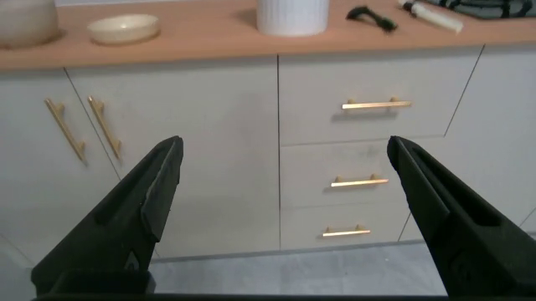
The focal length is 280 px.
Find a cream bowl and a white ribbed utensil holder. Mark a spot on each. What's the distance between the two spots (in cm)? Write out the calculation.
Cream bowl: at (138, 30), depth ≈ 48.3 cm
White ribbed utensil holder: at (289, 17), depth ≈ 46.5 cm
Offset in the image plane ≈ 26.4 cm
Depth offset = 48.3 − 46.5 = 1.8 cm
Straight-line distance = √(offset in the image plane² + depth offset²) = √(26.4² + 1.8²) = 26.5 cm
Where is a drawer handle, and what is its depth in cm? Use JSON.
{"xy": [395, 103], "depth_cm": 53.5}
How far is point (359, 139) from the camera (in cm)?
60.0
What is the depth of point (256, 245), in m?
0.815
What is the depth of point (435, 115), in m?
0.582
